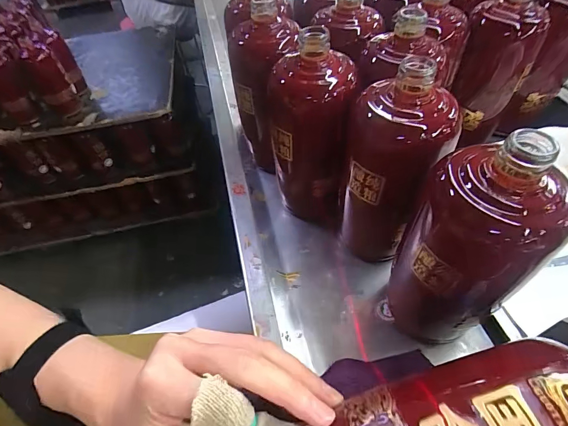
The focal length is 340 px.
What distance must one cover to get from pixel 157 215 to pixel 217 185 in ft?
0.787

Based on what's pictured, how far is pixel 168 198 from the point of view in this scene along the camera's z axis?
1.186 m

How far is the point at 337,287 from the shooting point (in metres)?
0.341

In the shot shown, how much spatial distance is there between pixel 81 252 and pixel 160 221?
0.288 meters

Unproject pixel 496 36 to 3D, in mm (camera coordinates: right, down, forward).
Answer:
(228, -189, 367)

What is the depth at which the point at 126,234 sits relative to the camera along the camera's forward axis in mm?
1223

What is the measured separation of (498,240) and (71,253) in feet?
4.341

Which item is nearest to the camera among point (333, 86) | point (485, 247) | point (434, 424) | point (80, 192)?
point (434, 424)

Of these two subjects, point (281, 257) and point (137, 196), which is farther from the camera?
point (137, 196)

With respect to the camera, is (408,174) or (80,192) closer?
(408,174)

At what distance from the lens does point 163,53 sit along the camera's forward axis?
109.3cm

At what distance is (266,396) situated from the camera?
18.1cm

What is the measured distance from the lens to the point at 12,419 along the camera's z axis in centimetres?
29.2

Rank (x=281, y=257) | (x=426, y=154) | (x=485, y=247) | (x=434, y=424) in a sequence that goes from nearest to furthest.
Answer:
(x=434, y=424) < (x=485, y=247) < (x=426, y=154) < (x=281, y=257)

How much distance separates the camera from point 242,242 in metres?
0.370

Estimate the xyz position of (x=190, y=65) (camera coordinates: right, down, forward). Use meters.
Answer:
(-0.475, -0.752, 1.744)

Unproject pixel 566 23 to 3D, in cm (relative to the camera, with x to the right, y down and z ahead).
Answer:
(32.4, -21.6, 39.1)

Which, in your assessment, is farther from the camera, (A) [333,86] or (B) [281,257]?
(B) [281,257]

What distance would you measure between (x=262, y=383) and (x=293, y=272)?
177 millimetres

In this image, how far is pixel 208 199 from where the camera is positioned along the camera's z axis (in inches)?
47.93

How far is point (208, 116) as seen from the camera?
1610mm

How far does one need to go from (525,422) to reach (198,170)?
3.595 feet

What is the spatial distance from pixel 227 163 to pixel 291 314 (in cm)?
22.8
